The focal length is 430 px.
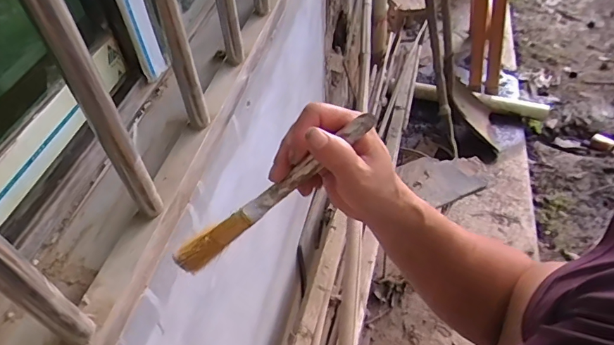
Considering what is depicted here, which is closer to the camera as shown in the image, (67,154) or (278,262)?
(67,154)

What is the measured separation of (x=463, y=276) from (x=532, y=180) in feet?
5.505

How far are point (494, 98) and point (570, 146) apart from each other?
42.2cm

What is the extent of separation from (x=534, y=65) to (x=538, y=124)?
0.494 metres

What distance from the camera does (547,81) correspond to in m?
2.314

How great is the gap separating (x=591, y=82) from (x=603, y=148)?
0.509m

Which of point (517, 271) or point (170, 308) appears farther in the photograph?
point (170, 308)

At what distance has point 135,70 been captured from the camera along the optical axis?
1.804 feet

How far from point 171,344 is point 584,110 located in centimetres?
228.4

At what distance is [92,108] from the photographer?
30.9cm

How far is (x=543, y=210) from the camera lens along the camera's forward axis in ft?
5.839

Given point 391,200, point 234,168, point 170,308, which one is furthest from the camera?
point 234,168

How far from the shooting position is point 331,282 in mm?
1086

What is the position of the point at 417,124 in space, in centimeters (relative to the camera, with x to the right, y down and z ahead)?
(52.8, -23.1, 208.4)

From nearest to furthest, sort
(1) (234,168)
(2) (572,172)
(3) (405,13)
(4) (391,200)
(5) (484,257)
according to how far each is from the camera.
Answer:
(4) (391,200) → (5) (484,257) → (1) (234,168) → (2) (572,172) → (3) (405,13)

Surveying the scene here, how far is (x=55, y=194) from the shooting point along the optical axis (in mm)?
445

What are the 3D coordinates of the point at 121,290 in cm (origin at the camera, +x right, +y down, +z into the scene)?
(-15.5, 9.9, 36.3)

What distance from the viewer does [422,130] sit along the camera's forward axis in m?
2.069

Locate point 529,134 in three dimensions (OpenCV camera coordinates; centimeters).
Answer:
(103.4, -17.5, 201.7)

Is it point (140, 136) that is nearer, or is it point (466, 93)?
point (140, 136)

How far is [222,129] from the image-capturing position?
52.7cm

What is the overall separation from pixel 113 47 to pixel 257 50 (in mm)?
182

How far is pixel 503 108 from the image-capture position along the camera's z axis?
199.4 cm
